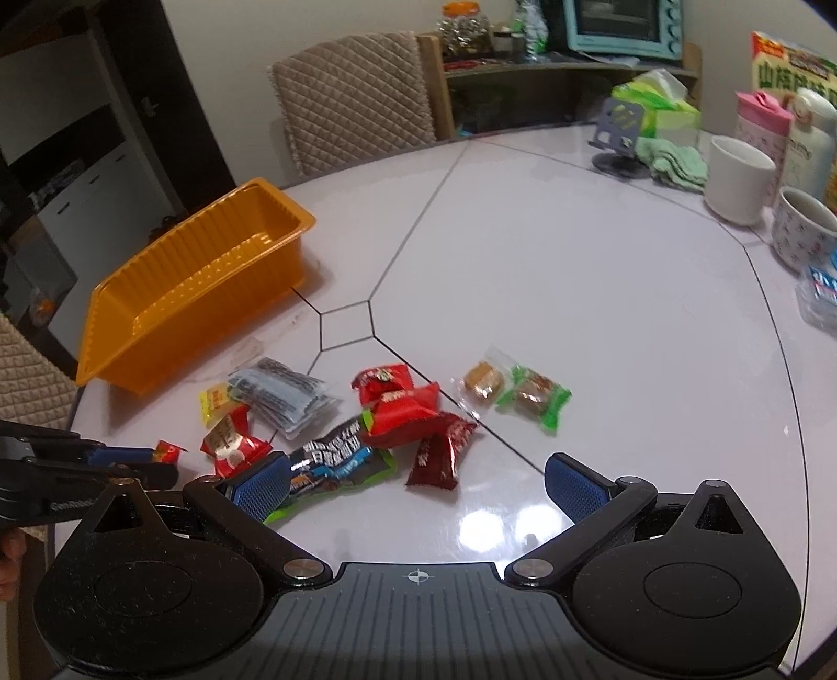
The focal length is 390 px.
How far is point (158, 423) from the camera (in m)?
0.299
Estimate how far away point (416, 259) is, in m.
0.367
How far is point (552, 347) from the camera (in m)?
0.271
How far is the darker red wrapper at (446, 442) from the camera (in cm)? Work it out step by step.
Real size ≈ 4.4 cm
Edges: (431, 485), (456, 416)
Size in pixels = √((456 - 431)² + (485 - 416)²) = 73 px
Distance from the camera = focal length · real size / size in pixels = 390 · 4.4 / 73 = 23.5 cm
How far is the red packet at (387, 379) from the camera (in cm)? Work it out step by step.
Real size ≈ 3.7 cm
Edges: (358, 391), (408, 371)
Size in pixels = √((408 - 358)² + (391 - 371)²) = 54 px
Distance from the camera = focal length · real size / size in pixels = 390 · 3.7 / 54 = 26.7 cm
